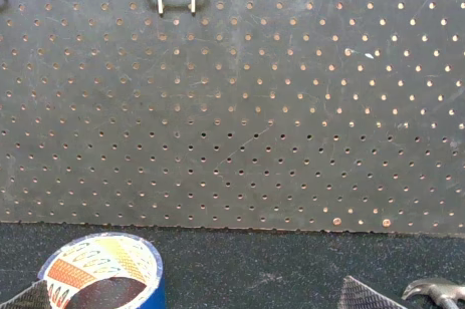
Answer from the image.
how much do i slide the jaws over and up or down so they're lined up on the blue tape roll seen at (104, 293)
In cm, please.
8.1 centimeters to the left and 14.7 centimeters down in the gripper's own frame.
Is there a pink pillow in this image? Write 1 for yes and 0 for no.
0
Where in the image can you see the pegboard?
(207, 118)
